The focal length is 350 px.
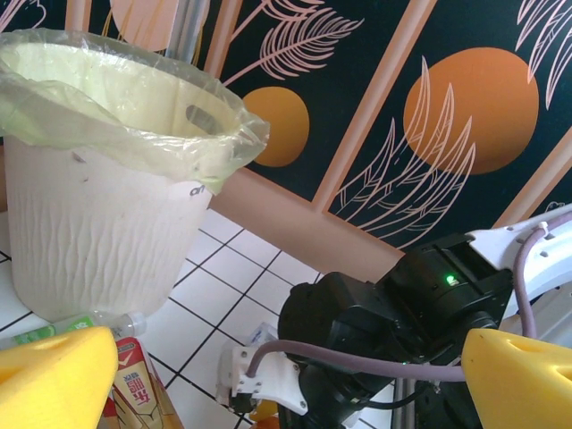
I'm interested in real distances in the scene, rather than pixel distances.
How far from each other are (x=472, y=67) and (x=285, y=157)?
0.400 metres

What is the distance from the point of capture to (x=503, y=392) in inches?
3.09

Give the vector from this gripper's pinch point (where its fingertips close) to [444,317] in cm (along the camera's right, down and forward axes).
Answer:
(11.4, 3.8, 15.8)

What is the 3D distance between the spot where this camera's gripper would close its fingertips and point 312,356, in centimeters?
15.3

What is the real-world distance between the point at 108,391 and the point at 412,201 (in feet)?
2.384

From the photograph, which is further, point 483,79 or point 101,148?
point 483,79

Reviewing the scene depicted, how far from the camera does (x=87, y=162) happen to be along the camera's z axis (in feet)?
1.083

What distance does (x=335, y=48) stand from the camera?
0.691 m

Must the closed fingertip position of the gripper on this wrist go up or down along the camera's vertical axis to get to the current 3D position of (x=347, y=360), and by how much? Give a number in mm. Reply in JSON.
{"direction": "down", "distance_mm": 57}

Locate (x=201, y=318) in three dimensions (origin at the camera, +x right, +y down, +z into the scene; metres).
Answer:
(-0.130, 0.161, 0.555)

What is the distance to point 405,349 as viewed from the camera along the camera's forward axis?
26.5cm

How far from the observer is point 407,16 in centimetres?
63.2

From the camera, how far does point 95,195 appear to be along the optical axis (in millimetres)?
352

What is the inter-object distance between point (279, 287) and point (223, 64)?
0.495 meters

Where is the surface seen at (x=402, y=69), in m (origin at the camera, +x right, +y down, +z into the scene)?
(0.224, -0.279, 0.664)

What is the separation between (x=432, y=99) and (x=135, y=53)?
52.0 centimetres

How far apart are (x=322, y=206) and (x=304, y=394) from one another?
0.537m

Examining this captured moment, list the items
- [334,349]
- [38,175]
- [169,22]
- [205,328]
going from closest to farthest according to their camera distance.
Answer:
[334,349] → [38,175] → [205,328] → [169,22]

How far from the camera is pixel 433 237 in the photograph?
29.63 inches

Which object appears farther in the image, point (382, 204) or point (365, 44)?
point (382, 204)

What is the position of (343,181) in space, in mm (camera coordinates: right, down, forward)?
(130, -76, 777)

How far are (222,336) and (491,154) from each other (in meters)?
0.585

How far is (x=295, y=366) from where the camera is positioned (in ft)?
1.080

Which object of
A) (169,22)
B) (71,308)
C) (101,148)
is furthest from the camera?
(169,22)

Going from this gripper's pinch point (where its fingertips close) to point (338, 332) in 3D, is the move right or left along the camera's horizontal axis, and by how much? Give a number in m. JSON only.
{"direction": "right", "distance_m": 0.036}

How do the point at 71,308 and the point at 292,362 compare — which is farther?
the point at 71,308

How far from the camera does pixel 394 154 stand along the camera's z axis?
2.369 feet
